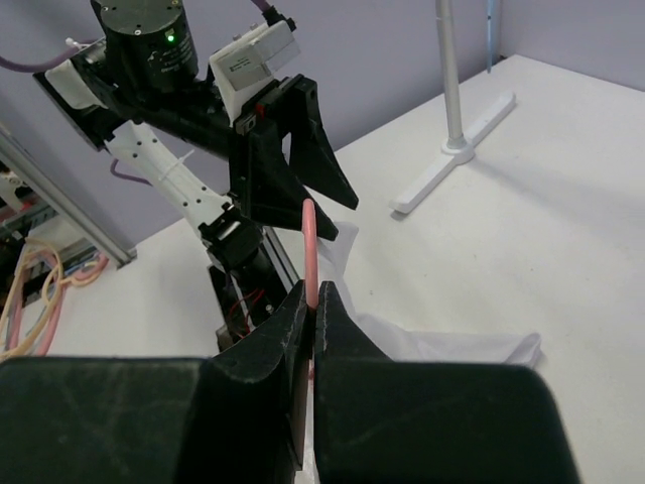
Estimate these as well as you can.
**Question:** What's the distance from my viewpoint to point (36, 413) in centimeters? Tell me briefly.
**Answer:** Relative to the camera, point (36, 413) sits at a depth of 3.1 cm.

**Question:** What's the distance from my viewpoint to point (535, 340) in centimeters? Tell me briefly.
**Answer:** Relative to the camera, point (535, 340) sits at a depth of 46.8 cm.

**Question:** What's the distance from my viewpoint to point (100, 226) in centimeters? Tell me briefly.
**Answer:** Relative to the camera, point (100, 226) sits at a depth of 80.5 cm.

